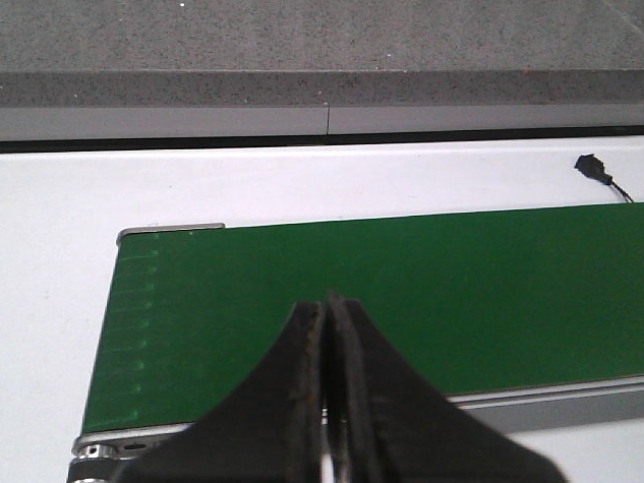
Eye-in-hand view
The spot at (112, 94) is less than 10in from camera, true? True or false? False
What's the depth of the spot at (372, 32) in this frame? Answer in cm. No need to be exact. 56
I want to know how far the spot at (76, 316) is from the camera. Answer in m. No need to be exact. 0.41
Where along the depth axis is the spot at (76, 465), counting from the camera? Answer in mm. 270
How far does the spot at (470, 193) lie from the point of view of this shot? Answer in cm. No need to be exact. 53
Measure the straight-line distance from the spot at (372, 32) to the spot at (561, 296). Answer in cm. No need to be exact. 36
